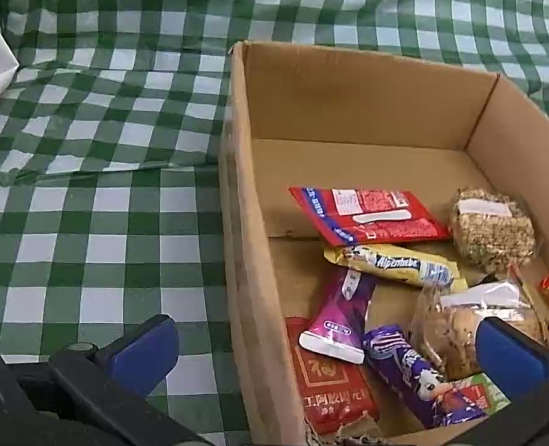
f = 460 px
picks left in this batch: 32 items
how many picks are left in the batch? There are 32 items left to pick.
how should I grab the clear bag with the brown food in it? Gently, so the contents don't get crushed
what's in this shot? An open cardboard box with assorted packaged snacks and sweets sits on a green-and-white checked cloth, with blue-padded gripper fingers at the bottom of the view.
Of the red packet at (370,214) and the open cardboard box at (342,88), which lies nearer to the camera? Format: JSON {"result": "red packet"}
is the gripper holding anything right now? No, its fingers are open and nothing is held between them.
